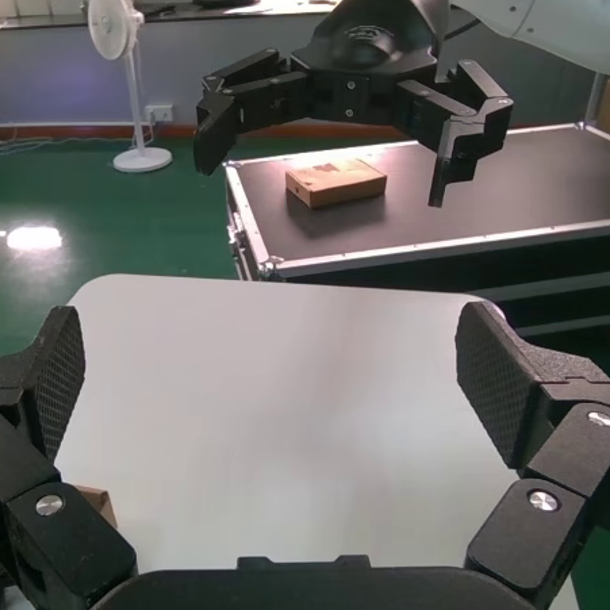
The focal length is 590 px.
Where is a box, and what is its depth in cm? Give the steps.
Position in the image: (332, 183)
Opposite edges: (290, 190), (385, 174)
Size in pixels = √((385 − 290)² + (190 − 174)²) = 96 px
Real size ≈ 28.7 cm
Distance = focal length × real size ÷ size in pixels = 590 × 28.7 ÷ 96 = 176.4 cm
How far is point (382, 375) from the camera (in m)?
0.68
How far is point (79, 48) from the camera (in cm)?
356.3
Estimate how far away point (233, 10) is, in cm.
331.4
